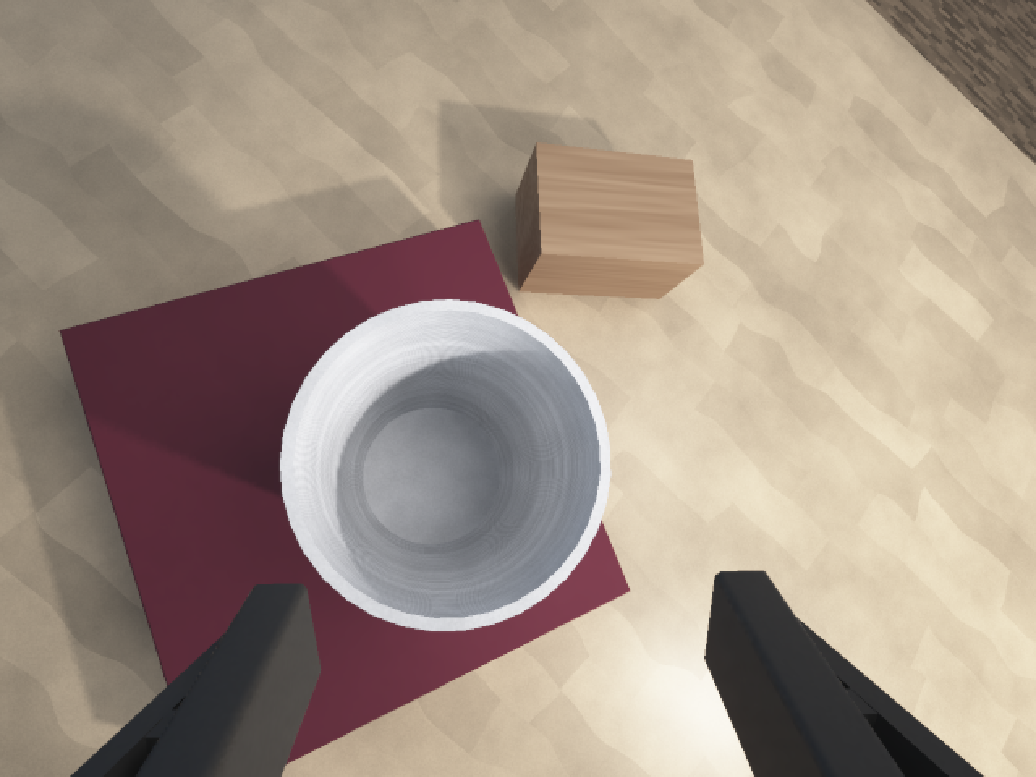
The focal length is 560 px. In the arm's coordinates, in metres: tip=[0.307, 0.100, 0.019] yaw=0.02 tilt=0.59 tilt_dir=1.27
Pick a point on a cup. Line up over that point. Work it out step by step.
Cup: at (445, 465)
Going straight down, the gripper lands at: (448, 563)
Error right in the image ≈ 0.002 m
Error up in the image ≈ 0.035 m
Image right, in the arm's axes = (cos(yaw), sin(yaw)) = (cos(0.02), sin(0.02)) = (1.000, 0.020)
Image up, in the arm's axes = (-sin(yaw), cos(yaw)) = (-0.020, 1.000)
Move = error right × image right + error up × image up = 0.002 × (1.000, 0.020) + 0.035 × (-0.020, 1.000) = (0.001, 0.035) m
Target = tip + move = (0.307, 0.100) + (0.001, 0.035) = (0.308, 0.135) m
Distance to move = √(0.001² + 0.035²) = 0.035 m
Lined up already (within 0.02 m)? 0.035 ≥ 0.02, so no
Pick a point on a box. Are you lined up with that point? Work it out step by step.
Box: at (217, 479)
Going straight down, the gripper lands at: (448, 563)
Error right in the image ≈ -0.080 m
Error up in the image ≈ 0.031 m
Image right, in the arm's axes = (cos(yaw), sin(yaw)) = (cos(0.02), sin(0.02)) = (1.000, 0.020)
Image up, in the arm's axes = (-sin(yaw), cos(yaw)) = (-0.020, 1.000)
Move = error right × image right + error up × image up = -0.080 × (1.000, 0.020) + 0.031 × (-0.020, 1.000) = (-0.081, 0.029) m
Target = tip + move = (0.307, 0.100) + (-0.081, 0.029) = (0.226, 0.129) m
Distance to move = √((-0.081)² + 0.029²) = 0.086 m
Lined up (within 0.02 m)? 0.086 ≥ 0.02, so no
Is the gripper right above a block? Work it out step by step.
Block: at (606, 222)
Going straight down, the gripper lands at: (448, 563)
Error right in the image ≈ 0.077 m
Error up in the image ≈ 0.146 m
Image right, in the arm's axes = (cos(yaw), sin(yaw)) = (cos(0.02), sin(0.02)) = (1.000, 0.020)
Image up, in the arm's axes = (-sin(yaw), cos(yaw)) = (-0.020, 1.000)
Move = error right × image right + error up × image up = 0.077 × (1.000, 0.020) + 0.146 × (-0.020, 1.000) = (0.074, 0.148) m
Target = tip + move = (0.307, 0.100) + (0.074, 0.148) = (0.381, 0.248) m
Distance to move = √(0.074² + 0.148²) = 0.165 m
Lined up (within 0.02 m)? 0.165 ≥ 0.02, so no
